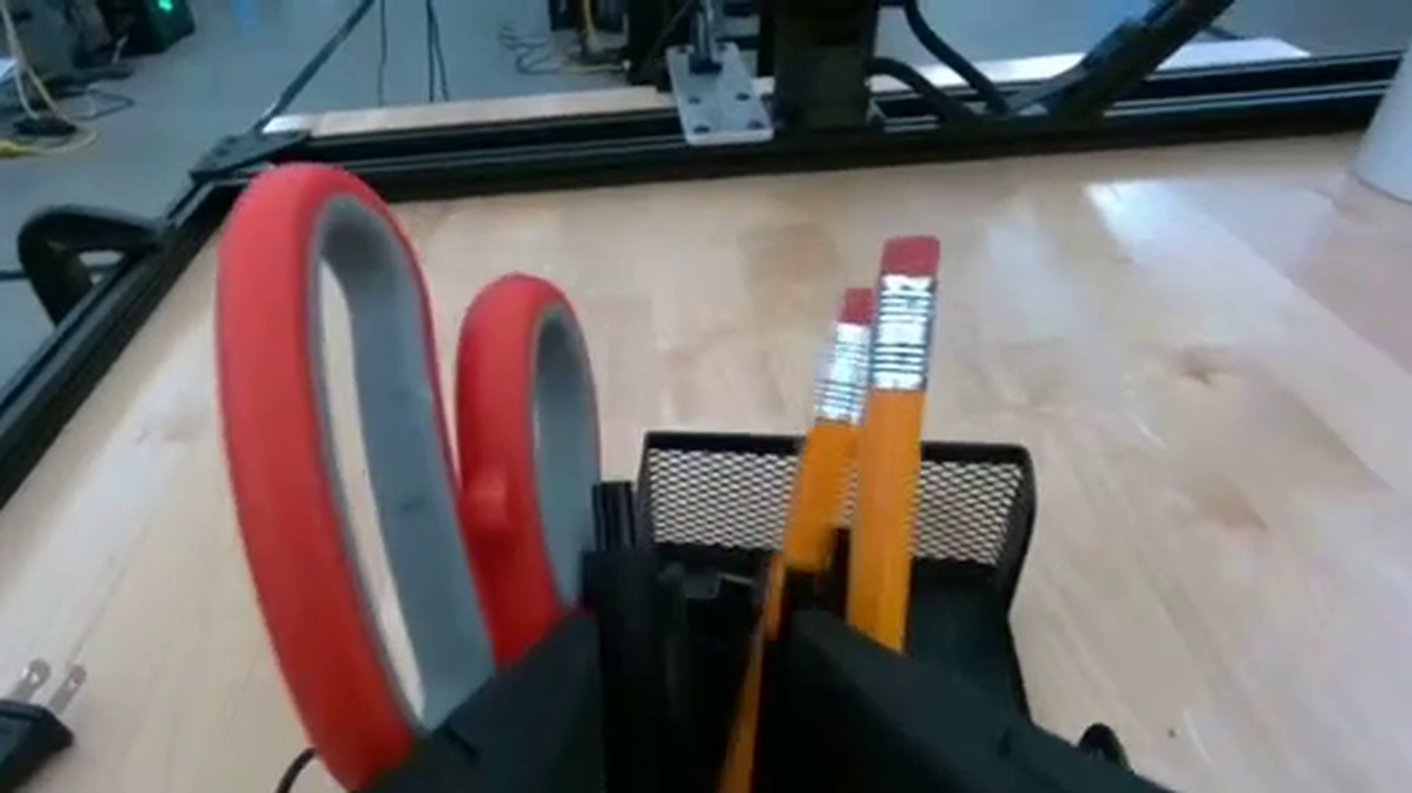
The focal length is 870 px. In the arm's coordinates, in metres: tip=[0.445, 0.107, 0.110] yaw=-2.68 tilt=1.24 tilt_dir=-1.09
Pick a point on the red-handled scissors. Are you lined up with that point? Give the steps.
Red-handled scissors: at (401, 495)
Going straight down, the gripper lands at: (687, 641)
Error right in the picture ≈ -0.033 m
Error up in the picture ≈ 0.005 m
Picture right, in the arm's axes = (cos(yaw), sin(yaw)) = (cos(-2.68), sin(-2.68)) = (-0.895, -0.445)
Picture up, in the arm's axes = (-sin(yaw), cos(yaw)) = (0.445, -0.895)
Move = error right * picture right + error up * picture up = -0.033 * (-0.895, -0.445) + 0.005 * (0.445, -0.895) = (0.032, 0.010) m
New position = tip + move = (0.445, 0.107) + (0.032, 0.010) = (0.477, 0.117) m
Distance to move = sqrt(0.032^2 + 0.010^2) = 0.034 m
Lined up (within 0.02 m)? 0.034 >= 0.02, so no
